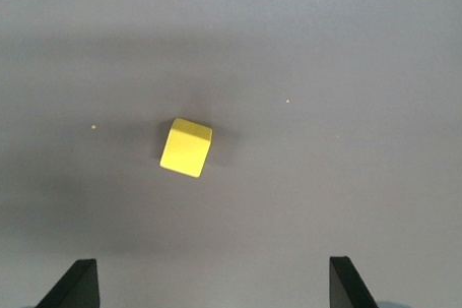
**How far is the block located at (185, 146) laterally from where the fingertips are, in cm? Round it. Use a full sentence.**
The left-right offset of the block located at (185, 146) with respect to the end effector is 5 centimeters left.

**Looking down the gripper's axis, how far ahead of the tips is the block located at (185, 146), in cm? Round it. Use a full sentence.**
Counting only the direction the gripper points, the block located at (185, 146) is ahead of the jaw tips by 29 centimeters.

